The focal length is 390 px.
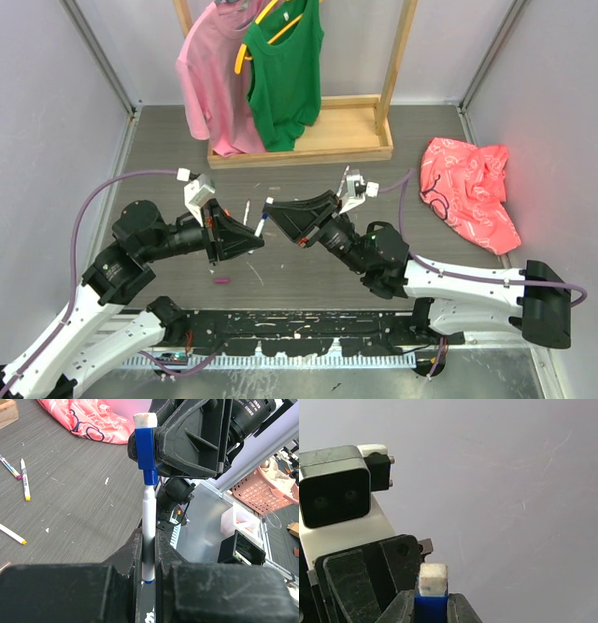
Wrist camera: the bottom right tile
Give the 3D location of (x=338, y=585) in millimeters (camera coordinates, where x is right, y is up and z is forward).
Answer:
(-60, -40, 207)

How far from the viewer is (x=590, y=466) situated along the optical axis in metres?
0.740

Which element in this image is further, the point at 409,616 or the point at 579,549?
the point at 579,549

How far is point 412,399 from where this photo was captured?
0.689 metres

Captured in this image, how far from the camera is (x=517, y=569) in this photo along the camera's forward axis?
0.729 meters

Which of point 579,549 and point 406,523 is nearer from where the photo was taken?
point 406,523

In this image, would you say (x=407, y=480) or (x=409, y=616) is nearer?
(x=409, y=616)

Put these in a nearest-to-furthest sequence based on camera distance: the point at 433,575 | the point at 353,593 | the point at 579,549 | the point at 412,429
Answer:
the point at 433,575, the point at 353,593, the point at 412,429, the point at 579,549

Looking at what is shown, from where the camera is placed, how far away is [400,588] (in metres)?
0.214

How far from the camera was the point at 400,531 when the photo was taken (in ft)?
2.291

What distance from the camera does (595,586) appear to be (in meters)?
0.748

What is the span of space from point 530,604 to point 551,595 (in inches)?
1.79

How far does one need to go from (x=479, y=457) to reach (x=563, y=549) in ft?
0.773

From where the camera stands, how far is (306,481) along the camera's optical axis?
0.211 meters

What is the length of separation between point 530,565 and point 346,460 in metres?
0.566

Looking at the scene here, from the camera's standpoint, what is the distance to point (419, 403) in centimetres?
69.2

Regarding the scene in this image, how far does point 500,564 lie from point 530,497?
135 millimetres

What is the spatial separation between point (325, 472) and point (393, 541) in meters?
0.054

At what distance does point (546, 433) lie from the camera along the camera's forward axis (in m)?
0.725

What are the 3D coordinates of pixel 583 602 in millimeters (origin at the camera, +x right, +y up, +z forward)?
(264, -179, 746)

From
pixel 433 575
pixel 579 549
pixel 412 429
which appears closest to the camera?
pixel 433 575

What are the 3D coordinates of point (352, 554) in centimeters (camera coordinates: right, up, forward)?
(-5.5, -2.5, 21.8)

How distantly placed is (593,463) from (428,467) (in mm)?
307
